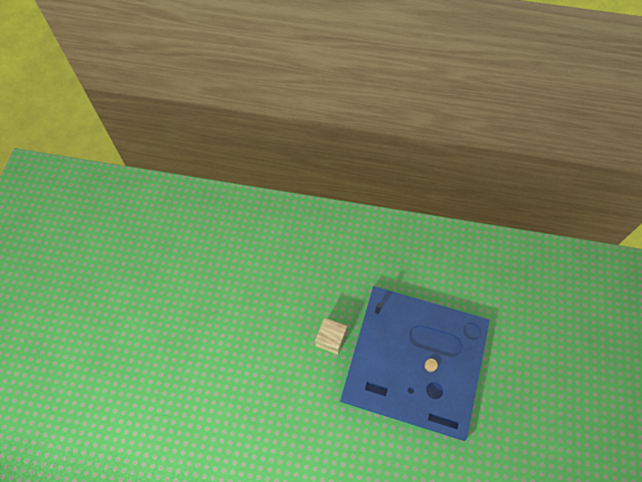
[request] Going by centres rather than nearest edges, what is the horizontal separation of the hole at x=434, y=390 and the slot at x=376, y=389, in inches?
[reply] 3.4 inches.
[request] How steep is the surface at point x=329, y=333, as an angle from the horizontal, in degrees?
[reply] 0 degrees.
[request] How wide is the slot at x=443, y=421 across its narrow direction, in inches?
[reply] 0.4 inches.
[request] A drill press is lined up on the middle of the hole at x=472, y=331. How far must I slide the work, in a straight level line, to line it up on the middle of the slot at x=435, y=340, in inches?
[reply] 2.4 inches.
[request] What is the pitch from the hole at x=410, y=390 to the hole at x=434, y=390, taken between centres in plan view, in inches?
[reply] 1.4 inches.
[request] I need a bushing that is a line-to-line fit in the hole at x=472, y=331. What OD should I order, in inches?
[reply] 1.1 inches.
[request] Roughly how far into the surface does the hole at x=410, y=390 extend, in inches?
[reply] 0.2 inches.
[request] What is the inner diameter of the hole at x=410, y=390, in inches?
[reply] 0.4 inches.
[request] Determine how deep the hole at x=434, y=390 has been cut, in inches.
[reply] 0.5 inches.
